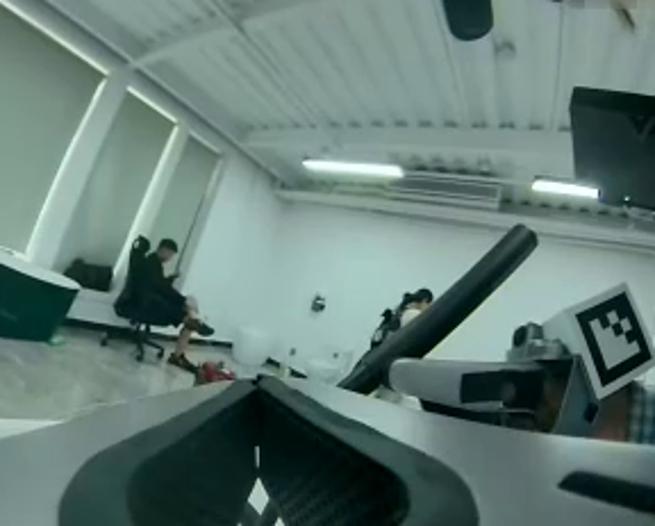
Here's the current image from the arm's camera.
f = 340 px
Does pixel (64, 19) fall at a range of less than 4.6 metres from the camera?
Yes.
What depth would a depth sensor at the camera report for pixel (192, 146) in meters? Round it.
The distance between the lens and pixel (192, 146) is 4.0 metres.
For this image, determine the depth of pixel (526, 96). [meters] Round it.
In this image, the depth of pixel (526, 96) is roughly 2.5 metres.
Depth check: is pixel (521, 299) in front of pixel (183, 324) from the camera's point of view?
No.
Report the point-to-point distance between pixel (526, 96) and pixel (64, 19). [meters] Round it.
The 3D distance between pixel (526, 96) and pixel (64, 19) comes to 4.3 metres.
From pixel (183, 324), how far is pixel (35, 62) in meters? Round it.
As the crow flies, pixel (183, 324) to pixel (35, 62) is 3.1 metres.
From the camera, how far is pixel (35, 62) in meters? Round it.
Relative to the camera, pixel (35, 62) sits at a depth of 2.1 metres.
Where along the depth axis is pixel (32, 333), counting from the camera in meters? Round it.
Pixel (32, 333) is at a depth of 2.2 metres.
